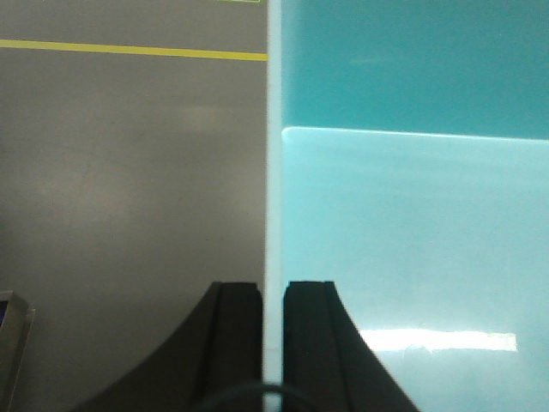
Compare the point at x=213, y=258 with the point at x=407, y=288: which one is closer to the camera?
the point at x=407, y=288
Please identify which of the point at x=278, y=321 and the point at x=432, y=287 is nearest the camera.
the point at x=278, y=321
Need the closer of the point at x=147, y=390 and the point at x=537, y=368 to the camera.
the point at x=147, y=390
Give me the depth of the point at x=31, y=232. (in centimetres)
about 135.9 cm
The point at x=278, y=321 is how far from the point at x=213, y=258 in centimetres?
about 127.5 cm
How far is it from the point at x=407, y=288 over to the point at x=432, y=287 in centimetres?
about 1.2 cm
